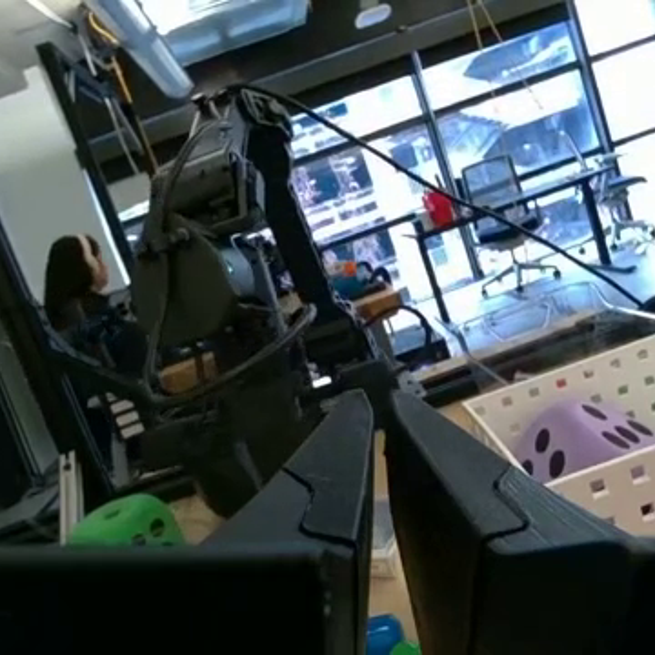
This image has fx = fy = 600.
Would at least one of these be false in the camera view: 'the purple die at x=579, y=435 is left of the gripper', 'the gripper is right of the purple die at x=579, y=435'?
yes
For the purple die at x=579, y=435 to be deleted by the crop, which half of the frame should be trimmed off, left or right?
right
